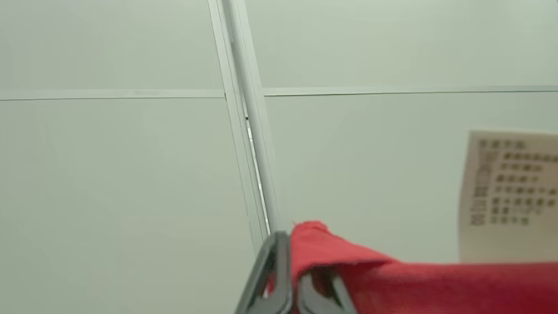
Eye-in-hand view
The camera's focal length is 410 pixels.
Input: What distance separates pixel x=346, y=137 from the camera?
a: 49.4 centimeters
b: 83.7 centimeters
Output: b
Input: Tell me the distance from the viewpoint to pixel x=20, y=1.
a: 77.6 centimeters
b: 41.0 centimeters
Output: a
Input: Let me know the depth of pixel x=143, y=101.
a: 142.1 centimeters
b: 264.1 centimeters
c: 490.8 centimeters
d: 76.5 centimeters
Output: d
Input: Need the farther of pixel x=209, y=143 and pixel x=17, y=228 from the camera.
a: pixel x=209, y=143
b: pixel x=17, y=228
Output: a
